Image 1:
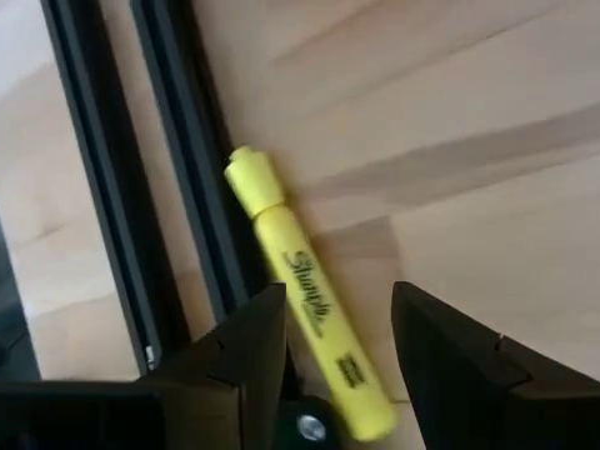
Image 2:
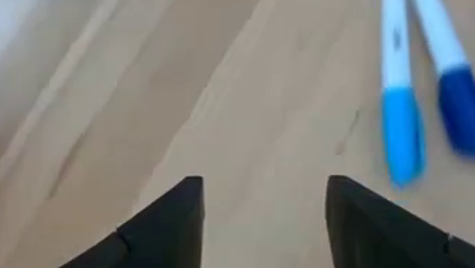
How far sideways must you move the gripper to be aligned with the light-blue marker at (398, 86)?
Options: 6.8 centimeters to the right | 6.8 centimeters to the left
6.8 centimeters to the right
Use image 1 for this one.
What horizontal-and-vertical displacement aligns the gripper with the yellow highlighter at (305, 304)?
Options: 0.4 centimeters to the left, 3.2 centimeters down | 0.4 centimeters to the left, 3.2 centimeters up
0.4 centimeters to the left, 3.2 centimeters down
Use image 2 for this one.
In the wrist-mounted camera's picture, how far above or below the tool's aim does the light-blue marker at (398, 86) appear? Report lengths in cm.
0.3 centimeters up
